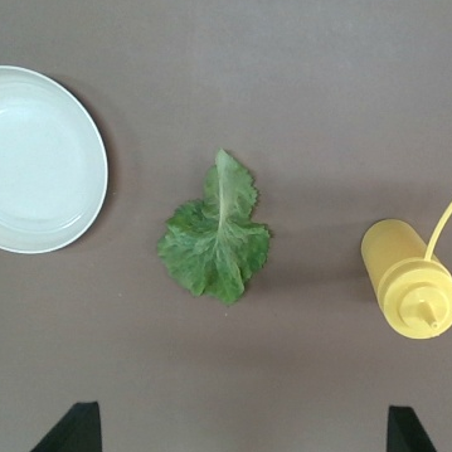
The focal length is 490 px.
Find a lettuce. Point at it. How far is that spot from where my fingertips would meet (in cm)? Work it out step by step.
Where the fingertips would meet: pixel (249, 417), depth ≈ 16.4 cm
Lettuce: pixel (212, 249), depth ≈ 53.4 cm
Ahead = object depth - fingertip depth = 53.4 - 16.4 = 37.0 cm
Right of the fingertips ≈ -6.5 cm
Down from the fingertips ≈ -4.9 cm
Total distance = √(ahead² + right² + down²) = √(37.0² + (-6.5)² + (-4.9)²) = 37.9 cm
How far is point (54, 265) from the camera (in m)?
0.57
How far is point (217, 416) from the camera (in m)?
0.61
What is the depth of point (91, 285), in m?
0.57
